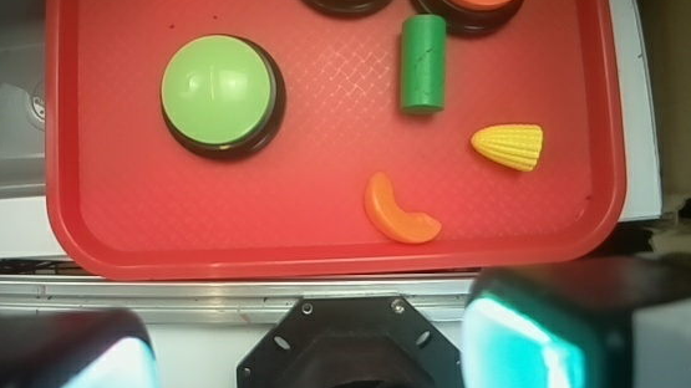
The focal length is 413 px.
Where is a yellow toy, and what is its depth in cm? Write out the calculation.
Location: (510, 145)
Endpoints: (473, 148), (542, 148)
Size in the image = 542 - 473 = 69 px
True size ≈ 4.4 cm
Distance from the camera = focal length · true size / size in the image = 413 · 4.4 / 69 = 26.3 cm
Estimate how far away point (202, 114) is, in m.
0.266
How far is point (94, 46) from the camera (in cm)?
29.6
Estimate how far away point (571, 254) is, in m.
0.278
